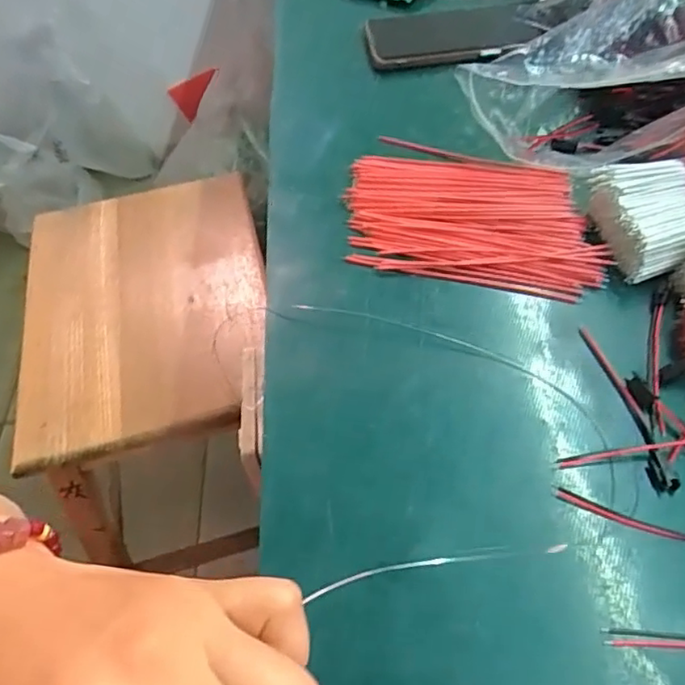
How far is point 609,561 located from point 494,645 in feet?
0.214

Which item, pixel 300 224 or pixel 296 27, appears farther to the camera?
pixel 296 27

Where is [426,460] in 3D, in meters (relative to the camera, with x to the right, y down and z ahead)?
(0.042, 0.059, 0.314)

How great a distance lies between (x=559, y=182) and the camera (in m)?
0.413

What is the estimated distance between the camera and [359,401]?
1.085 ft

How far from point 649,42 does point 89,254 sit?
0.592m

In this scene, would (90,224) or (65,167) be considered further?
(65,167)

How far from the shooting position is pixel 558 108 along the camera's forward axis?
454 mm

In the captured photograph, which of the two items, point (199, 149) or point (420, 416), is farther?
point (199, 149)

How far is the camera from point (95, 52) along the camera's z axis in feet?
4.400

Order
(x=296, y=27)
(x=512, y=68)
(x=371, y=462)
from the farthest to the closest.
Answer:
1. (x=296, y=27)
2. (x=512, y=68)
3. (x=371, y=462)

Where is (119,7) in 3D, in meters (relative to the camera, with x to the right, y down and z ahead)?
(-0.445, -0.667, 1.241)

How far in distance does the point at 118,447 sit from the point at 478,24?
1.613 ft

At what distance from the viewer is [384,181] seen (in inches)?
16.81

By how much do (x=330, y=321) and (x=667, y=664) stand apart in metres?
0.226

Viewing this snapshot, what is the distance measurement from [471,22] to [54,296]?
1.637 ft

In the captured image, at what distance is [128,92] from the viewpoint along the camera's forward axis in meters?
1.414

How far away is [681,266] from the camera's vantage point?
0.361 metres

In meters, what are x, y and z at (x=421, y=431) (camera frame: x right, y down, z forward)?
(0.041, 0.046, 0.322)

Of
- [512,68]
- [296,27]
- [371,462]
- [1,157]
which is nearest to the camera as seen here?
[371,462]

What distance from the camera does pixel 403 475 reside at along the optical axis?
31.0 centimetres

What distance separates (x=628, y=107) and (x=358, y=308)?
265 mm

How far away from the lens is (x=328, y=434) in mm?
318
